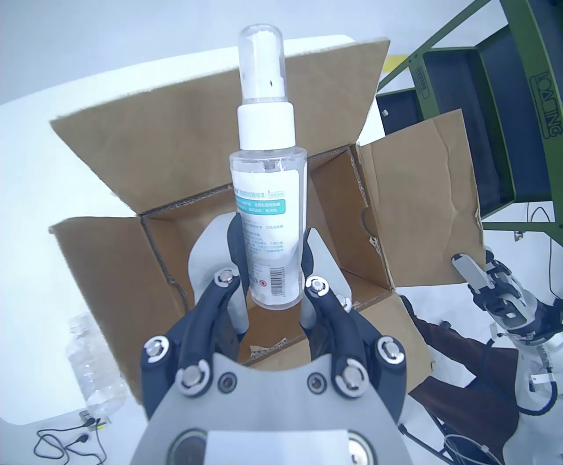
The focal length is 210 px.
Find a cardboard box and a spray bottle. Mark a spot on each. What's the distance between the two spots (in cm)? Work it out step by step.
Cardboard box: pixel (396, 204), depth ≈ 30.2 cm
Spray bottle: pixel (268, 168), depth ≈ 9.4 cm
Gap in the image plane ≈ 18.1 cm
Depth gap = 30.2 − 9.4 = 20.8 cm
Distance = √(gap in the image plane² + depth gap²) = √(18.1² + 20.8²) = 27.6 cm
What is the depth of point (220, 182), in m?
0.24
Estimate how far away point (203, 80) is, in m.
0.15
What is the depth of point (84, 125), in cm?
14.5
